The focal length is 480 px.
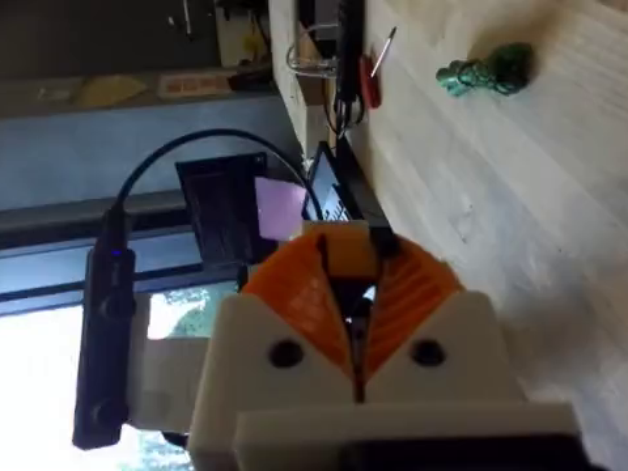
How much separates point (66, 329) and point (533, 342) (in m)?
3.439

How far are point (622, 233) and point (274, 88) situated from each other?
142.71 inches

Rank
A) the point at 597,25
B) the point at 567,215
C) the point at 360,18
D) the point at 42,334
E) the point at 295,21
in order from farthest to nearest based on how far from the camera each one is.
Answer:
the point at 42,334
the point at 295,21
the point at 360,18
the point at 567,215
the point at 597,25

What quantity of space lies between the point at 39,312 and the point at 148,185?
43.28 inches

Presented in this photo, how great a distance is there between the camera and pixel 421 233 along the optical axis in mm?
540

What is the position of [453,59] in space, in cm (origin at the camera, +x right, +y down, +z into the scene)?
(12.4, -15.7, 41.8)

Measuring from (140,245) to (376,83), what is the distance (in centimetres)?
323.2

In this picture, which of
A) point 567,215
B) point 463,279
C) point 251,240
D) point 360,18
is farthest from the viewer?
point 251,240

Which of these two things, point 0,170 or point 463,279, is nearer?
point 463,279

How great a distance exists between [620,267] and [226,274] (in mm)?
3393

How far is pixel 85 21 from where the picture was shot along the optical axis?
14.881 ft

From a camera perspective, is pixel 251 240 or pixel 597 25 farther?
pixel 251 240

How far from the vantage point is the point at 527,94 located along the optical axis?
0.321 m

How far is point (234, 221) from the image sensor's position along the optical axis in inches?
94.87

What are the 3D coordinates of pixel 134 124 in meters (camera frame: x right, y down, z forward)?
(-1.218, -0.754, 3.333)

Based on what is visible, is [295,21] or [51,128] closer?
[295,21]

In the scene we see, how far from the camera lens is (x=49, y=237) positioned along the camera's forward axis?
11.613 feet

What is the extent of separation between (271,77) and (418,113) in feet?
11.573

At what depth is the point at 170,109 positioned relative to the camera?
10.945ft

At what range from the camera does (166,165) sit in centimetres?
342.7

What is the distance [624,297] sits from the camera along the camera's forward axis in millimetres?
257

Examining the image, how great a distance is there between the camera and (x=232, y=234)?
2464 mm

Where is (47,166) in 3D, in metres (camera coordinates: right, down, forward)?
(-1.807, -0.470, 3.381)
